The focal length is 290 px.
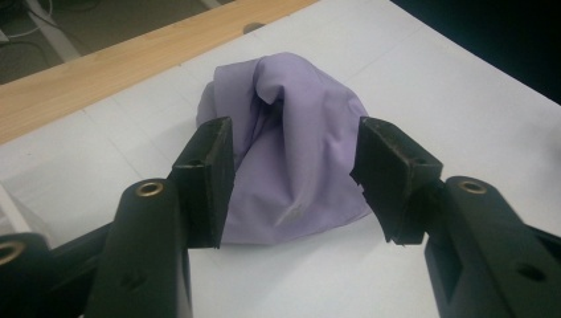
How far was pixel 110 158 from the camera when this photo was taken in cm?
27.8

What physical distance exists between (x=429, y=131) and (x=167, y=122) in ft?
1.04

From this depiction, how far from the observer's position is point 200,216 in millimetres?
81

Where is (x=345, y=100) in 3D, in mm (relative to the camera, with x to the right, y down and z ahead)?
(47, -43, 209)

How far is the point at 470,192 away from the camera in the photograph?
0.07 meters

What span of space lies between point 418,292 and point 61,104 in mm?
420

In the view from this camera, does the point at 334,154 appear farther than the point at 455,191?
Yes

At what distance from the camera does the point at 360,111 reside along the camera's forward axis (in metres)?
0.22

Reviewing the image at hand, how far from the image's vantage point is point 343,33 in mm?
447

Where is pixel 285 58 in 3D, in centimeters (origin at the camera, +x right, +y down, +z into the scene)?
(0.3, -6.4, 18.2)

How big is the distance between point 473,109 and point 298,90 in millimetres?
348

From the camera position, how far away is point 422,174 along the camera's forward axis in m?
0.08

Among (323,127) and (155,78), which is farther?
(155,78)

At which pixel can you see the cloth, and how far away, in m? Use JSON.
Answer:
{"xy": [291, 113], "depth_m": 0.182}

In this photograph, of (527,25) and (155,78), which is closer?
(155,78)

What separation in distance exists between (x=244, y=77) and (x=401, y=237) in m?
0.15

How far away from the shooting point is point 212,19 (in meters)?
0.44

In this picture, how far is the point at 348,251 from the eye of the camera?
26.7 cm
